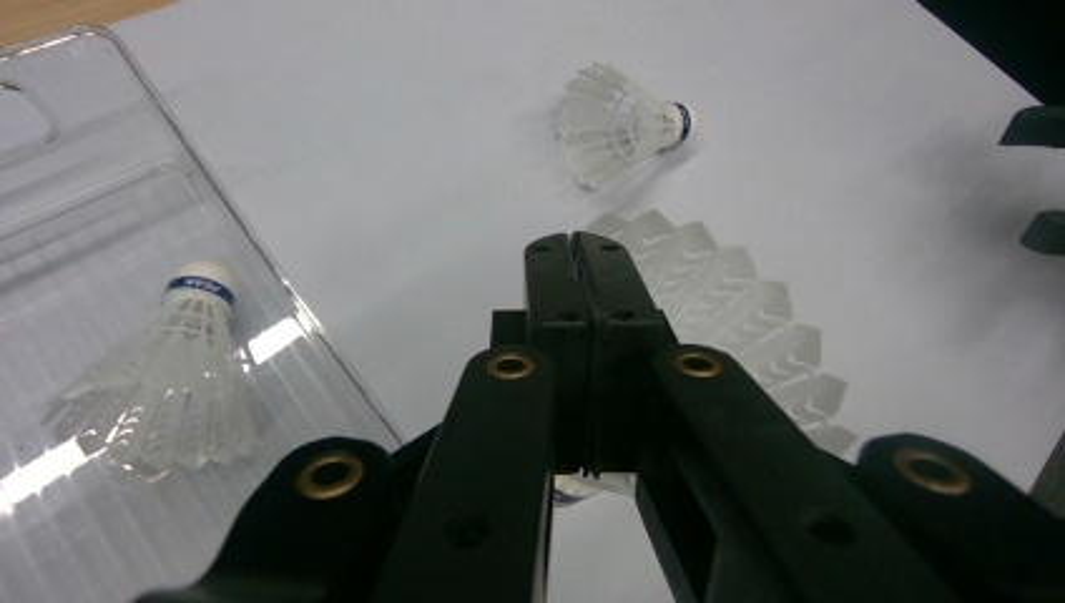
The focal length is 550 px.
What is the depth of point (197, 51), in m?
0.294
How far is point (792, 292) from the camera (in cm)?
31.3
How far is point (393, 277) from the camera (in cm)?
26.8
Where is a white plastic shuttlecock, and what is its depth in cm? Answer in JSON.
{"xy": [154, 408], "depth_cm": 21.4}
